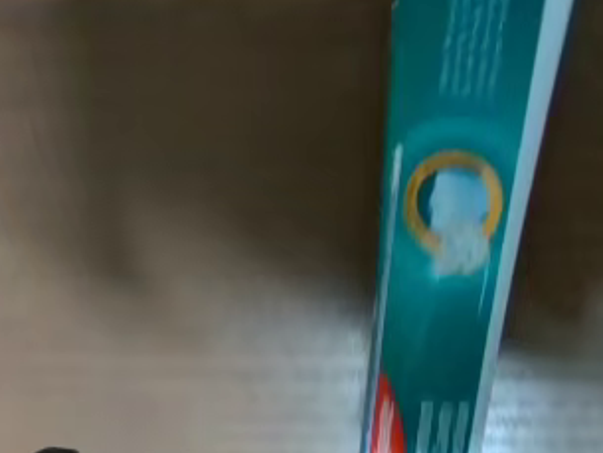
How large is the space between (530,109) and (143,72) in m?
0.07

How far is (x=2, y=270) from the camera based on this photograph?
5.29 inches

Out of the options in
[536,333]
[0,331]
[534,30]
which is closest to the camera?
[534,30]

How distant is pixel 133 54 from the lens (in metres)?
0.12

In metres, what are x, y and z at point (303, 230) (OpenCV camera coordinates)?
(0.001, 0.001, 0.119)

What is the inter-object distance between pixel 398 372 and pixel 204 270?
4.5 centimetres

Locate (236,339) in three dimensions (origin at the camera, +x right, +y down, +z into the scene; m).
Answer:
(-0.013, 0.022, 0.127)

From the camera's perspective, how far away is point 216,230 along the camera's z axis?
12.3 centimetres

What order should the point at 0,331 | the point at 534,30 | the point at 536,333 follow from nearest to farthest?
the point at 534,30
the point at 536,333
the point at 0,331

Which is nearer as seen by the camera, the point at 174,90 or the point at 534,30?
the point at 534,30

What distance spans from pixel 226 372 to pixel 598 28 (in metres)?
0.09

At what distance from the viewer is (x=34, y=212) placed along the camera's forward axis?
130 millimetres

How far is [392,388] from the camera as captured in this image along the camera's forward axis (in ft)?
0.33

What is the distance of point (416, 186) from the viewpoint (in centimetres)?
9.2

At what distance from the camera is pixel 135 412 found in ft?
0.45

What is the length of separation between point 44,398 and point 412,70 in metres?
0.10

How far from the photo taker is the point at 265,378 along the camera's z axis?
0.13m

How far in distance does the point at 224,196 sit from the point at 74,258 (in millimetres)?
34

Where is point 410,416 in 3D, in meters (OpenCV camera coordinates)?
(0.017, 0.030, 0.099)

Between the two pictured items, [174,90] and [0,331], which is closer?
[174,90]

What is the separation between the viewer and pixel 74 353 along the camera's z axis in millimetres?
136

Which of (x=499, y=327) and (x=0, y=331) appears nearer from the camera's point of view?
(x=499, y=327)
